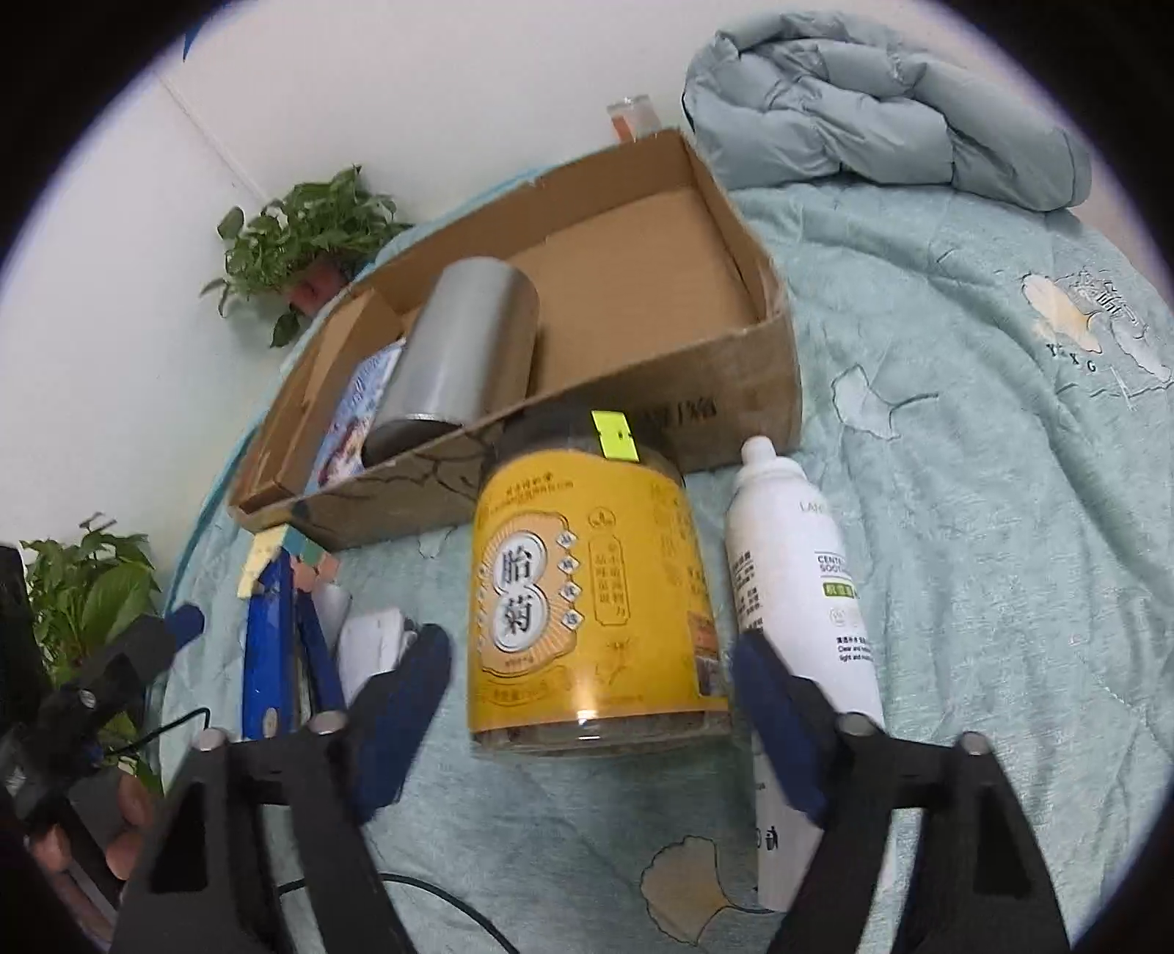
Question: Which would be the incorrect pick if the instruction was 'take the one on the left in this view', the yellow jar or the white spray bottle at (784, 544)?
Answer: the white spray bottle

Question: If the white spray bottle at (784, 544) were nudged slightly to the left from the camera's view, would the white spray bottle at (784, 544) and the yellow jar end up further apart or closer together?
Answer: closer together

